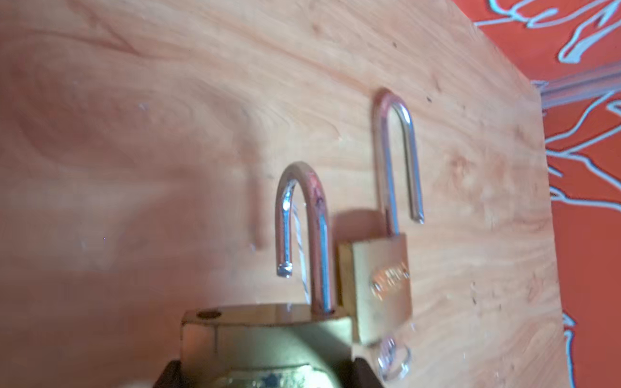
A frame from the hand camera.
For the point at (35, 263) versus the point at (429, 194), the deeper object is the point at (429, 194).
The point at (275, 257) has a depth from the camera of 13.9 centimetres.
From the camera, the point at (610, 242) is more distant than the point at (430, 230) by 34.1 centimetres.
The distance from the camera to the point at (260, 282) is 13.2 centimetres.
